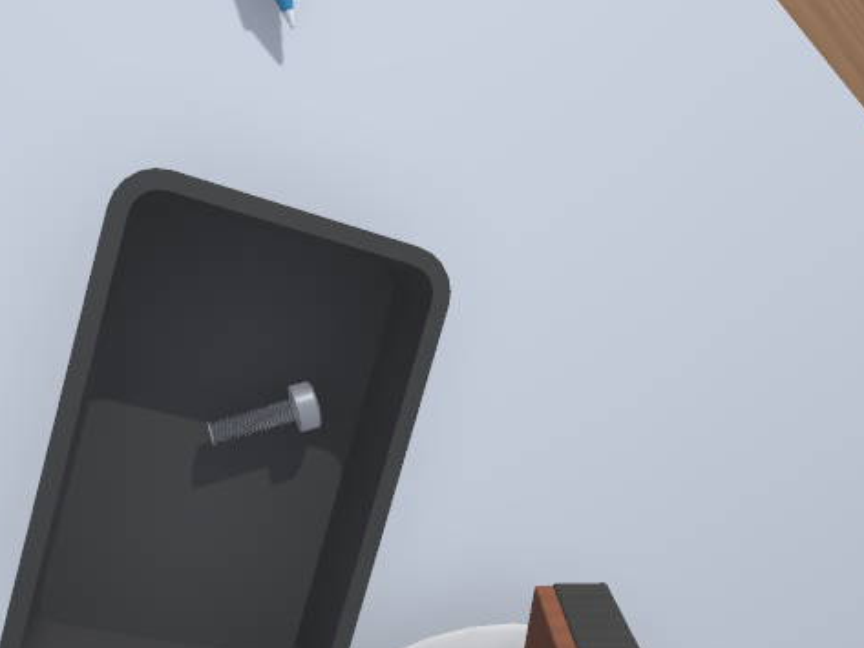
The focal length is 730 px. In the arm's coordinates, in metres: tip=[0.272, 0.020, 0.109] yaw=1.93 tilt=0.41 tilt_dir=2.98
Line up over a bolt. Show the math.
Bolt: pixel (273, 415)
Going straight down, the gripper lands at: (197, 399)
Gap right in the picture ≈ 0.023 m
Gap up in the picture ≈ -0.004 m
Picture right, in the arm's axes = (cos(yaw), sin(yaw)) = (cos(1.93), sin(1.93)) = (-0.352, 0.936)
Picture up, in the arm's axes = (-sin(yaw), cos(yaw)) = (-0.936, -0.352)
Move = gap right · picture right + gap up · picture up = 0.023 · (-0.352, 0.936) + (-0.004) · (-0.936, -0.352) = (-0.004, 0.023) m
Target = tip + move = (0.272, 0.020) + (-0.004, 0.023) = (0.268, 0.043) m
Distance to move = √((-0.004)² + 0.023²) = 0.023 m
Lined up to begin with (within 0.02 m)? 0.023 ≥ 0.02, so no
